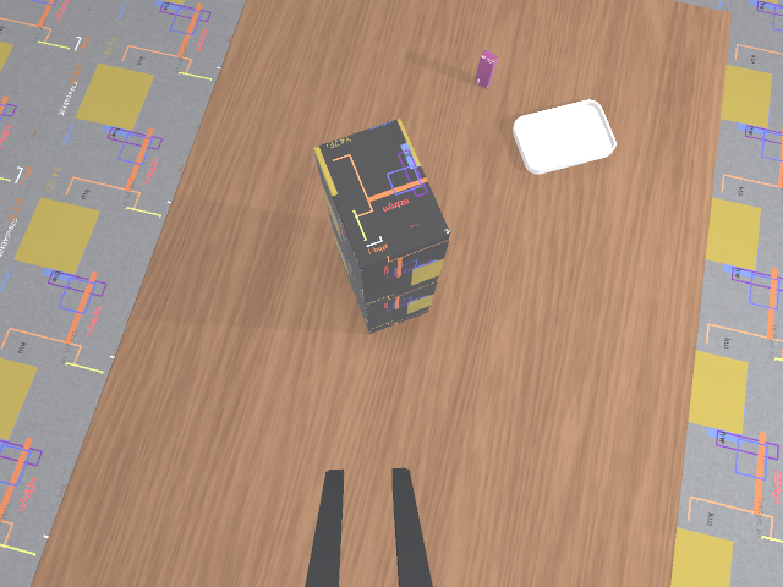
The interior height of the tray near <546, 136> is 0.8 cm.
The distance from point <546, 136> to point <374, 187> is 37.0 cm.
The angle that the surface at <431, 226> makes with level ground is 0°.
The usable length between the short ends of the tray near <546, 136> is 10.9 cm.
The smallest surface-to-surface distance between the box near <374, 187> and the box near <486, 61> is 22.6 cm.
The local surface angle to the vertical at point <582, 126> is 90°.
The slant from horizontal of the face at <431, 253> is 90°.
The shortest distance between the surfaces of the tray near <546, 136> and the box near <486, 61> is 5.9 cm.
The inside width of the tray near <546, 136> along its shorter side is 7.1 cm.
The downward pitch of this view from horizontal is 75°.
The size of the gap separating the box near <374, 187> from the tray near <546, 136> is 18.0 cm.
